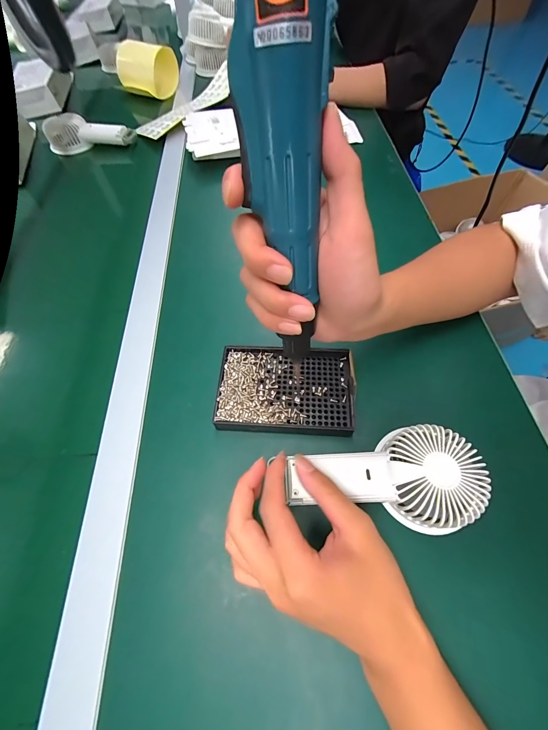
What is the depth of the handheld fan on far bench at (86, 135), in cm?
58.1
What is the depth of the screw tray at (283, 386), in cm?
30.1
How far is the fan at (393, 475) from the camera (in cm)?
24.7
